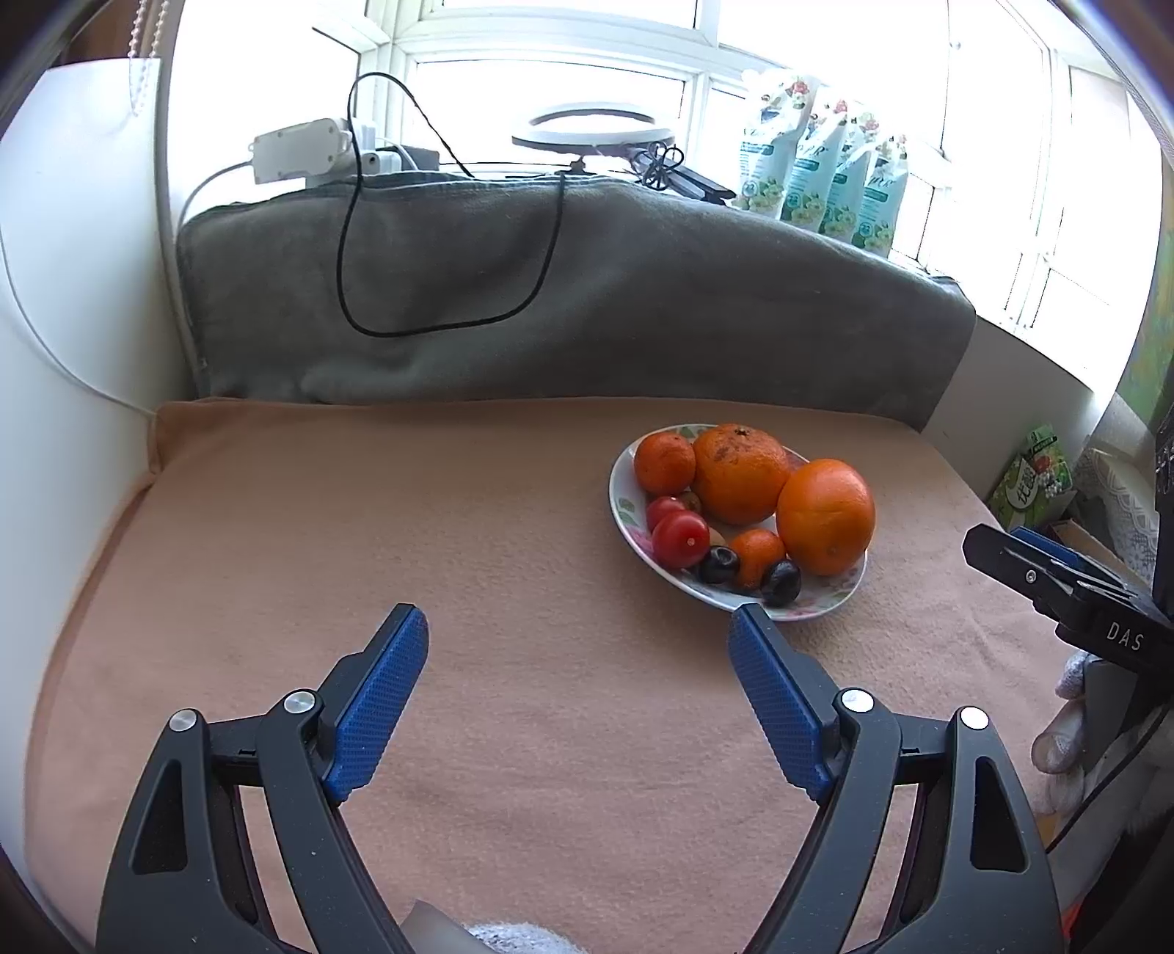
Camera-to-grey blanket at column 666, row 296 range? No need to be exact. Don't use digits.
Answer:
Thirty-two centimetres.
Could a parallel gripper set to 4 centimetres close around the red tomato at column 682, row 534?
Answer:
Yes.
The red tomato at column 682, row 534 is how far from the camera? No need to be exact. Don't use digits.
Answer:
Twenty-three centimetres.
